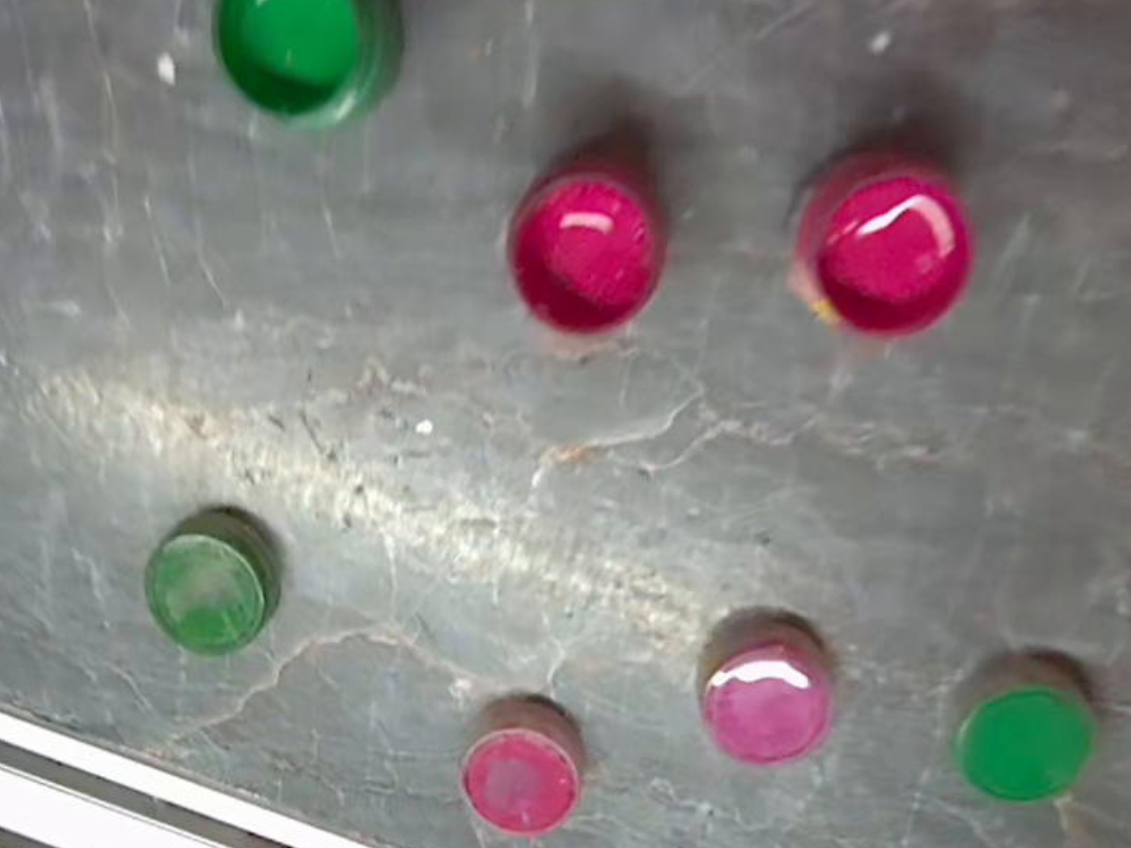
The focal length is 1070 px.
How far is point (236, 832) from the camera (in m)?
0.324
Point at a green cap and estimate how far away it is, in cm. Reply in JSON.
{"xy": [209, 581], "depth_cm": 27.9}
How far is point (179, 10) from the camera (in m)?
0.239
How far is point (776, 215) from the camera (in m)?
0.237
